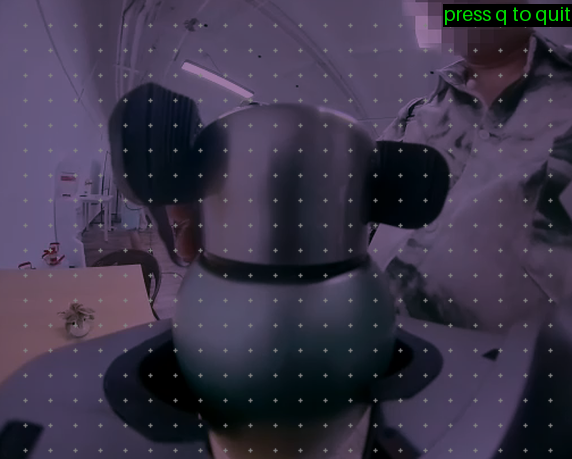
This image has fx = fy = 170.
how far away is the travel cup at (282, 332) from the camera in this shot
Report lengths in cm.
5
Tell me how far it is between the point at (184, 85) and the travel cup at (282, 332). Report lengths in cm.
615
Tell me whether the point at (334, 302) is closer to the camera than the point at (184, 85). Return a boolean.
true
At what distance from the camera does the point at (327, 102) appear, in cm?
363
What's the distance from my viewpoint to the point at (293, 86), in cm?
332
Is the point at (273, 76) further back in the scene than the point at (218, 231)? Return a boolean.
true
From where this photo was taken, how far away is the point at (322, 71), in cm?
269
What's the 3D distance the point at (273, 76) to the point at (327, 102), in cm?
144
